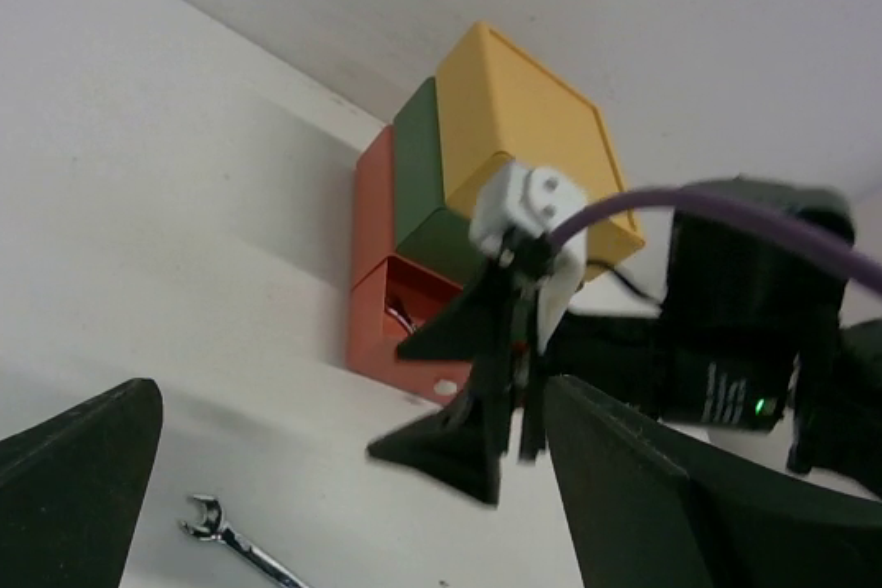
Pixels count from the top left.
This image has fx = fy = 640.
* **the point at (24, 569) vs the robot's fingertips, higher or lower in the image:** Lower
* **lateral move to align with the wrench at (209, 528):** Left: 0.107 metres
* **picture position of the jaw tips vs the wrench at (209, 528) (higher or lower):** Higher
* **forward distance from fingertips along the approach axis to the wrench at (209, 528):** 0.084 metres
